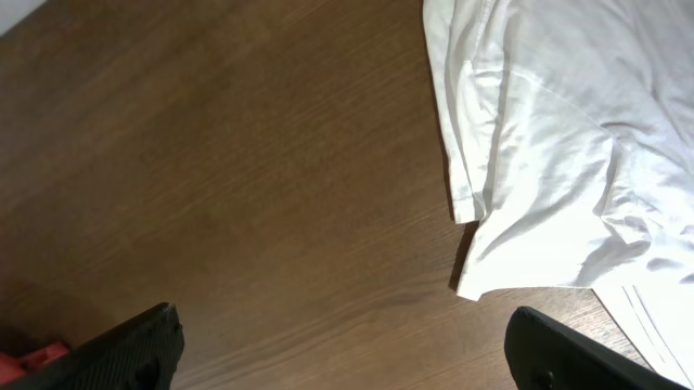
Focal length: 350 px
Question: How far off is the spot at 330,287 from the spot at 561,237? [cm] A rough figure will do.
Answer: 21 centimeters

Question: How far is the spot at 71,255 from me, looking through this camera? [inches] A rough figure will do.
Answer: 15 inches

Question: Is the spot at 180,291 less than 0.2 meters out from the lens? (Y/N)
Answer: N

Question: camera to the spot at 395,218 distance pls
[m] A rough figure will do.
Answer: 0.32 meters

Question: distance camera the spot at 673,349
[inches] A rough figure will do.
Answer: 12 inches

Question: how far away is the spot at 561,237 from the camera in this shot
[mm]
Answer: 295 millimeters

